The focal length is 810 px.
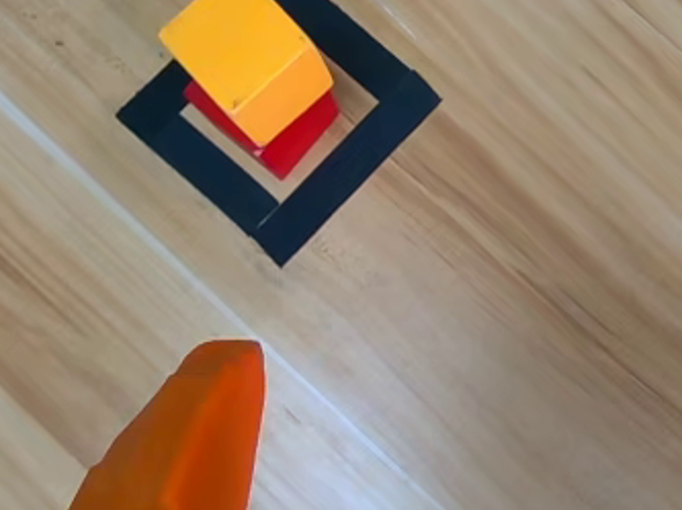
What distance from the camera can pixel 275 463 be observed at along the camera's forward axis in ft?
1.123

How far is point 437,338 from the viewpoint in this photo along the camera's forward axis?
13.39 inches

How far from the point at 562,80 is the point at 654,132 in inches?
1.82

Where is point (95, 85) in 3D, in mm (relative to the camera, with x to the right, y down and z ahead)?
(-107, -74, 382)

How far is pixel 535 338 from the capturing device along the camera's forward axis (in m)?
0.334

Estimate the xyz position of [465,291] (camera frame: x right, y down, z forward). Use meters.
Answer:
(0.054, 0.016, 0.342)

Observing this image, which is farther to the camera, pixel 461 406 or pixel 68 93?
pixel 68 93

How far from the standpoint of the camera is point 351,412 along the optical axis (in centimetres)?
34.1

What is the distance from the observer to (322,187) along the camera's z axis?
35.9 cm

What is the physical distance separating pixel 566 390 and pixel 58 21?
27.9cm

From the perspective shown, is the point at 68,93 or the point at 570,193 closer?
the point at 570,193

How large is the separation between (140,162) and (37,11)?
85mm

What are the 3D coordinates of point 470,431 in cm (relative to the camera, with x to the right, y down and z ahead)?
(5.4, 7.4, 33.2)

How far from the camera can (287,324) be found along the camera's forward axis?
0.351 metres

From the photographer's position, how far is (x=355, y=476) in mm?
336

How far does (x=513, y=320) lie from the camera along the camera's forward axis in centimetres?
33.6

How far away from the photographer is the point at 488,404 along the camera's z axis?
33.2 centimetres

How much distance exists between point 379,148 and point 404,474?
14.1cm

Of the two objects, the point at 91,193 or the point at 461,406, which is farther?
the point at 91,193

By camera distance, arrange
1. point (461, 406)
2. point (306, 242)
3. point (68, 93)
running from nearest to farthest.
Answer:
1. point (461, 406)
2. point (306, 242)
3. point (68, 93)

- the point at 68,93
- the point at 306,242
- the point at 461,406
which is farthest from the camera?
the point at 68,93

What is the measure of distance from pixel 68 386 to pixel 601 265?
235 millimetres

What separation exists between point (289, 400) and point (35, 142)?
161 millimetres
